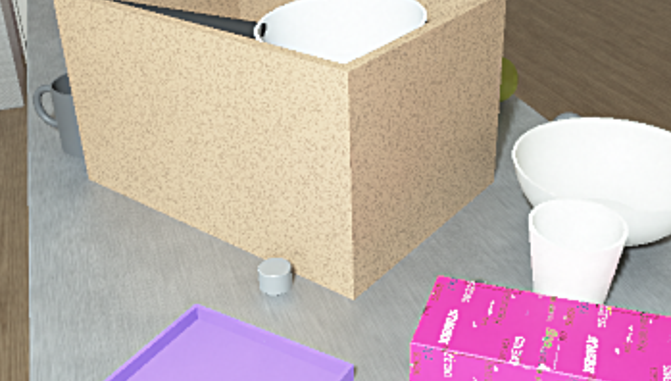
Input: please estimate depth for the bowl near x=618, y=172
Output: 874 millimeters.
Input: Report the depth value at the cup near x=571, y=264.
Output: 650 millimeters.
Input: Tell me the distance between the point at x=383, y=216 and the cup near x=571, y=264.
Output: 174 millimeters.
